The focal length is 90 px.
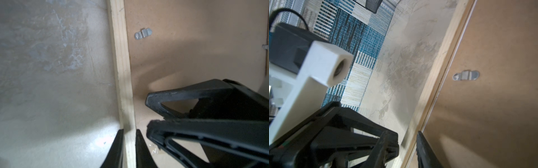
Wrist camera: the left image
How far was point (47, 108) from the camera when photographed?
0.320 feet

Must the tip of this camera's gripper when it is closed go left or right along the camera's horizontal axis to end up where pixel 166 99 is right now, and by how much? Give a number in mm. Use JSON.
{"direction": "right", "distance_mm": 40}

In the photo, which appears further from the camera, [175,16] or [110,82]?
[175,16]

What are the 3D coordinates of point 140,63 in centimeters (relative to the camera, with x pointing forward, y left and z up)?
(12.6, -1.5, 2.2)

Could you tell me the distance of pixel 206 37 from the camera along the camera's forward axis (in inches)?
6.28

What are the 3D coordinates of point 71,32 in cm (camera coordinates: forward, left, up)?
(10.0, 6.2, 4.9)

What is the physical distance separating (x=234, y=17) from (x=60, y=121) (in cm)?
32.5

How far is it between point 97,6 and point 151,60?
8.7 cm

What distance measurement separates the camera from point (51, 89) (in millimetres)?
98

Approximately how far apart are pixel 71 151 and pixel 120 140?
0.07 meters

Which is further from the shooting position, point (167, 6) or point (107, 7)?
point (167, 6)

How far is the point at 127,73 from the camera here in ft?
0.33

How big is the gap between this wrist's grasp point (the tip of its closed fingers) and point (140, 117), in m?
0.04

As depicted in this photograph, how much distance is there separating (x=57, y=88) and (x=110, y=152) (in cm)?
8.1

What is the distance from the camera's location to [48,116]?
0.10m

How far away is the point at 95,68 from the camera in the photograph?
0.11m

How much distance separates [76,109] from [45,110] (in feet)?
0.09

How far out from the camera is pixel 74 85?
0.341 feet

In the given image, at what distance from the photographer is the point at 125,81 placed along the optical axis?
0.328 feet

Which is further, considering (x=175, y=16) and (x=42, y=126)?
(x=175, y=16)

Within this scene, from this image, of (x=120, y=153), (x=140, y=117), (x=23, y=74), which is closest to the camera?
(x=120, y=153)

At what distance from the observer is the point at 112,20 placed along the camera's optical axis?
95 mm

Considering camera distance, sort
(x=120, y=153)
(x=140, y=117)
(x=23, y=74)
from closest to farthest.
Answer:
(x=120, y=153), (x=23, y=74), (x=140, y=117)

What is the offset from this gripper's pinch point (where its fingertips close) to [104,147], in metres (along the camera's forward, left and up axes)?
(0.023, 0.030, -0.026)

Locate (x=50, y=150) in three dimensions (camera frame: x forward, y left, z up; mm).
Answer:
(100, 84, -69)

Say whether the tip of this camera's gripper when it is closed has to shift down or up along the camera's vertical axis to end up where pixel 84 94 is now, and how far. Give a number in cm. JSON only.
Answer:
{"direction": "up", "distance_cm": 3.7}

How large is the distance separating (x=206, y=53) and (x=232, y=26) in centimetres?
8.5
